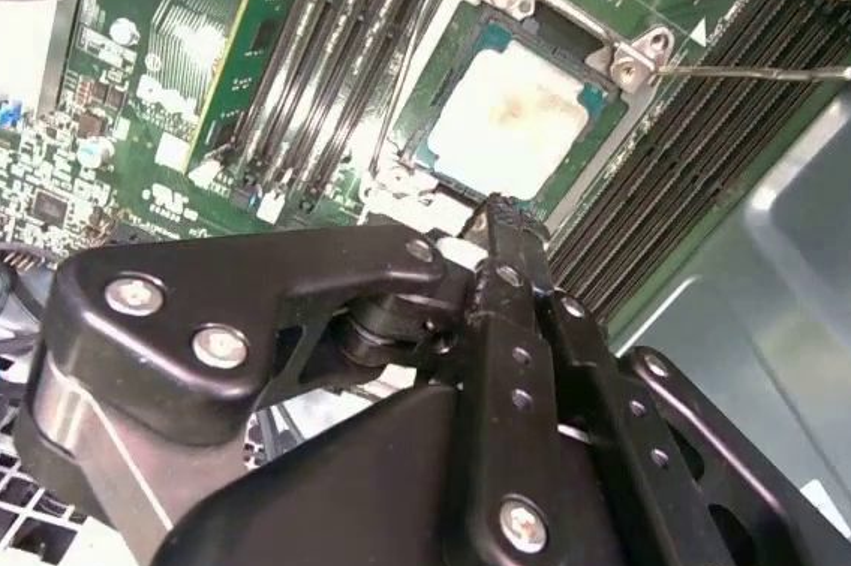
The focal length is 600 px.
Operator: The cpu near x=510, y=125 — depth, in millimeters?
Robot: About 194 mm.
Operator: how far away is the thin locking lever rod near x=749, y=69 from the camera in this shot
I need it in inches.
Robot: About 7.4 in.
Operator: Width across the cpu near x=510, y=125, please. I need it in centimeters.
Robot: About 4.3 cm.
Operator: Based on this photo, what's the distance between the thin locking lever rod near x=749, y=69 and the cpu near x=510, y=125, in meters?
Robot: About 0.078 m.
